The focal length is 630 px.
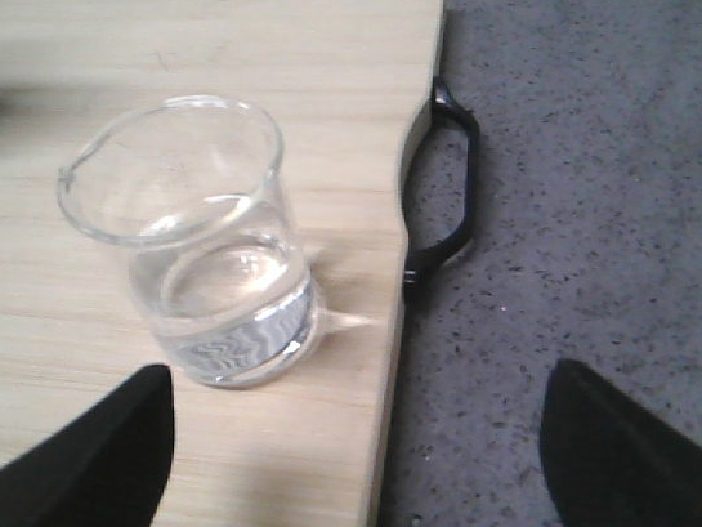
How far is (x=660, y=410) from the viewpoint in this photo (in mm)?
172

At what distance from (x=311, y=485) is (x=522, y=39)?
24.3 centimetres

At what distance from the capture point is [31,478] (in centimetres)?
7.8

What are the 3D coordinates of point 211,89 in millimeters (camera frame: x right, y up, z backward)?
(-60, 75, -272)

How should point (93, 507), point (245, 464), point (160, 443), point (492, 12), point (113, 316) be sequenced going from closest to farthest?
point (93, 507), point (160, 443), point (245, 464), point (113, 316), point (492, 12)

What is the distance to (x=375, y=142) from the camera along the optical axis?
23.3cm

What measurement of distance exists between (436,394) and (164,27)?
236mm

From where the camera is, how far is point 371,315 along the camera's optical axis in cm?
18.0

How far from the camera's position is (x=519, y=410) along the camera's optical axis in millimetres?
176

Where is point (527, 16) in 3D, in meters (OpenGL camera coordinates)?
(0.091, 0.128, -0.320)

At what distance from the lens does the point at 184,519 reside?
14.8 cm

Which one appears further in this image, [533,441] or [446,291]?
[446,291]

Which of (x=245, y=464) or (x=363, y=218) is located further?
(x=363, y=218)

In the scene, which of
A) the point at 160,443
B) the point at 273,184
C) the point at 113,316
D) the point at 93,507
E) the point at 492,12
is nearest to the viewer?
the point at 93,507

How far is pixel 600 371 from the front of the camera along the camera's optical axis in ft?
0.595

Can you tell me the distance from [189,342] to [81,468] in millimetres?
72

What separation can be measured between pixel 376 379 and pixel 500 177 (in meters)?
0.111

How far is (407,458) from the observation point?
171mm

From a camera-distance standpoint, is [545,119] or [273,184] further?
[545,119]

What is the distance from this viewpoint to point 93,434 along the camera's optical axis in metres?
0.089

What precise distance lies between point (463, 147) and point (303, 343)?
122 millimetres

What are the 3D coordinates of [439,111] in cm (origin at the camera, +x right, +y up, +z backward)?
(3.7, 6.3, -25.8)

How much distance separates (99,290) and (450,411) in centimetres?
11.3
